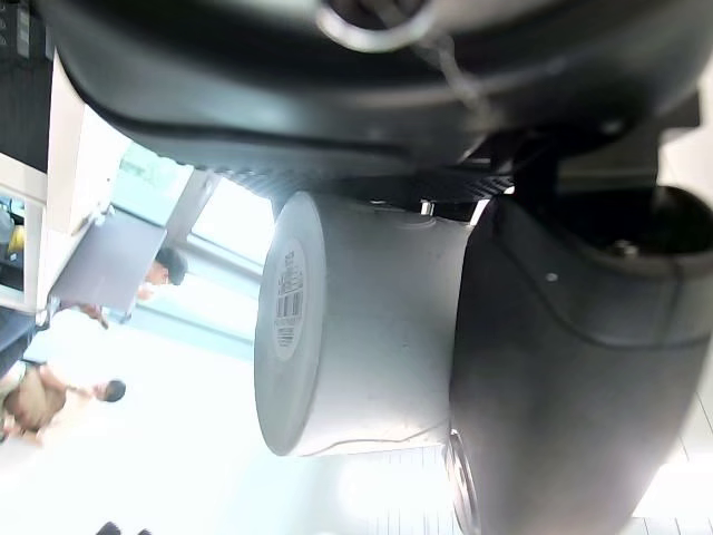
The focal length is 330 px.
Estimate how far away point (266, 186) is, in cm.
8.0
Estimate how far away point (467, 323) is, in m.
0.07
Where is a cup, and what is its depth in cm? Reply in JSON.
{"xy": [357, 322], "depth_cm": 6.7}
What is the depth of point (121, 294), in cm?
118.3
